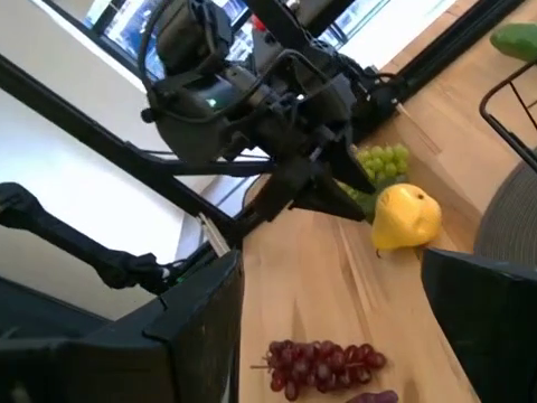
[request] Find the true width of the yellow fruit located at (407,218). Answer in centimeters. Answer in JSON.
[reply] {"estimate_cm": 7.6}
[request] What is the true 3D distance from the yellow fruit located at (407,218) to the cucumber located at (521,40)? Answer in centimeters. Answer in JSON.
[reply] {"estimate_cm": 29.0}
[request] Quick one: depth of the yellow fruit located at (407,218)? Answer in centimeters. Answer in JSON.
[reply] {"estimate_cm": 41.9}
